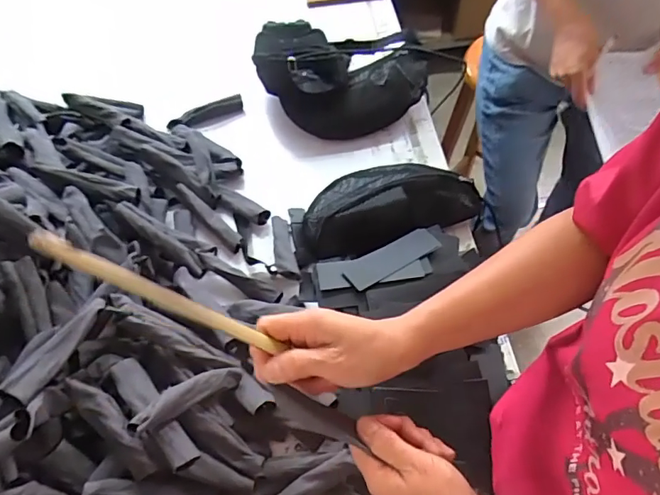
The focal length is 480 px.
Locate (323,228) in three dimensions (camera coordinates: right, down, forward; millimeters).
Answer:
(-10, -26, 771)

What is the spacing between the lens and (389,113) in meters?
0.951

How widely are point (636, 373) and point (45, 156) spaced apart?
83.6cm

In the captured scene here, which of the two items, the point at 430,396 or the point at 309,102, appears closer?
the point at 430,396

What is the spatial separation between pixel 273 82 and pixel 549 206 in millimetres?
976

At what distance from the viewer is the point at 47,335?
574 mm

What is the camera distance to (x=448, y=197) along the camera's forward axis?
0.794 m

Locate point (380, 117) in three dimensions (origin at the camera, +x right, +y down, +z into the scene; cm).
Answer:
(9.5, -23.7, 94.7)

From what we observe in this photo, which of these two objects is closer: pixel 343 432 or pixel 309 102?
pixel 343 432

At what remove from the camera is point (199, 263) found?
2.471 feet

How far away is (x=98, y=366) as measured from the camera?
58.5 cm

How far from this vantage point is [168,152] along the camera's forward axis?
2.922ft

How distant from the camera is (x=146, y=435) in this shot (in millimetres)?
528

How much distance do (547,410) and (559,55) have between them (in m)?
0.674

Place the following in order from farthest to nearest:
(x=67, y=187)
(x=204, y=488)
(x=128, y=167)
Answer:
(x=128, y=167), (x=67, y=187), (x=204, y=488)

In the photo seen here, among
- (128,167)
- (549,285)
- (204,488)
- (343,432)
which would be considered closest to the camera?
(343,432)

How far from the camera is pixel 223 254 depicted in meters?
0.776

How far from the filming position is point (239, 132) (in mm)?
988

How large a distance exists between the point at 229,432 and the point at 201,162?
1.561 feet

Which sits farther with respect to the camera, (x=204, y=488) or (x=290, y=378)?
(x=204, y=488)

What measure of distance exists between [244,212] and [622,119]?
0.724 m

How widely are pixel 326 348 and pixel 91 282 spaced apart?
1.421 feet

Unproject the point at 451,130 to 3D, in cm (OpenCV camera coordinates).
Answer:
(34.3, -32.4, 142.9)
